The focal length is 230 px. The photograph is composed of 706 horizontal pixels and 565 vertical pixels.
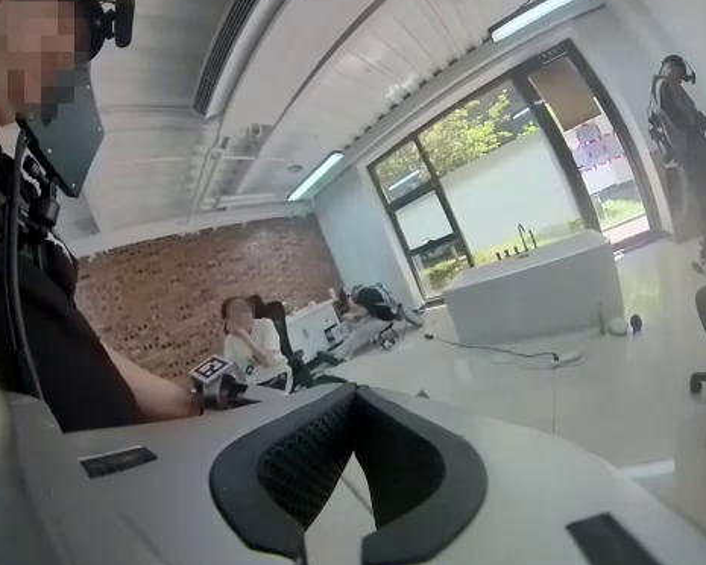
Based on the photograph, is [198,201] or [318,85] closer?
[318,85]

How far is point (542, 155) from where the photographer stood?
3.905 metres

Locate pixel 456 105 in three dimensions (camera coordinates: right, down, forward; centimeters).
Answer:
(271.2, -446.9, 462.0)

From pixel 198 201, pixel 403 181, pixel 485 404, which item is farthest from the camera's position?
pixel 403 181

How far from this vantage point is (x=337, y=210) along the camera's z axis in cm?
747.9

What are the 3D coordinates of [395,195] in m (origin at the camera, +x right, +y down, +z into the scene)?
(1.304, -2.633, 6.560)

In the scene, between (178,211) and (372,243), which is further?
(372,243)

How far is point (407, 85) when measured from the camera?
13.497 feet

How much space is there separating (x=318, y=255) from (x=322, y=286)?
108.7cm

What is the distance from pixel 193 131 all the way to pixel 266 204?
147.31 inches

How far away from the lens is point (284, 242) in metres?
7.083

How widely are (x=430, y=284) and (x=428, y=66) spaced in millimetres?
5730

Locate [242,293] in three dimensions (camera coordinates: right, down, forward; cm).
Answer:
(-299.3, 33.9, 581.1)

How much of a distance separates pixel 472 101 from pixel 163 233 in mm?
8504

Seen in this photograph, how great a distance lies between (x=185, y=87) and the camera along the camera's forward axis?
211.7cm

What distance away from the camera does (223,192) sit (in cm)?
547.4

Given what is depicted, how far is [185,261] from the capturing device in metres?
4.938

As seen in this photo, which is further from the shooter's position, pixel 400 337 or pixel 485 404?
pixel 400 337

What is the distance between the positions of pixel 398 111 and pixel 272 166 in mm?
3541

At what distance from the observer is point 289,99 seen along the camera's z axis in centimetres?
278.3

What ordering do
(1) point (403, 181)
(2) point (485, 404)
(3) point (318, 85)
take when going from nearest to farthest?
(2) point (485, 404)
(3) point (318, 85)
(1) point (403, 181)

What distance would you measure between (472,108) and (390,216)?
148.85 inches

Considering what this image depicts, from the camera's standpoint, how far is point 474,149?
4.808 m
